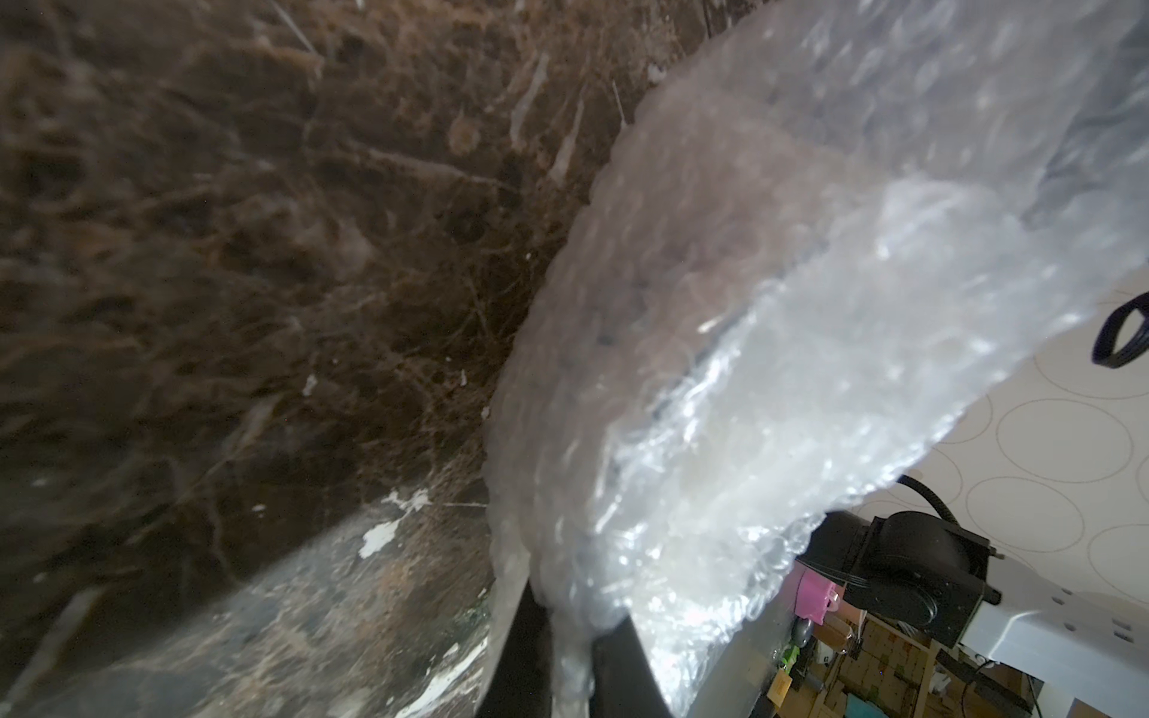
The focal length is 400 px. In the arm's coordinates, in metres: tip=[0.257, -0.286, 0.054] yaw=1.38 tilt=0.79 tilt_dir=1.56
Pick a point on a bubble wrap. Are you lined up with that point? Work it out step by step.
Bubble wrap: at (863, 210)
Where the gripper would land if lowered straight down: (472, 498)
Error right in the picture ≈ 0.013 m
Error up in the picture ≈ 0.078 m
Picture right, in the arm's axes = (cos(yaw), sin(yaw)) = (cos(1.38), sin(1.38)) = (0.190, 0.982)
Picture up, in the arm's axes = (-sin(yaw), cos(yaw)) = (-0.982, 0.190)
Move = error right × picture right + error up × picture up = 0.013 × (0.190, 0.982) + 0.078 × (-0.982, 0.190) = (-0.074, 0.028) m
Goal = tip + move = (0.257, -0.286) + (-0.074, 0.028) = (0.183, -0.258) m
Distance to move = √((-0.074)² + 0.028²) = 0.079 m
Lined up (within 0.02 m)? 0.079 ≥ 0.02, so no
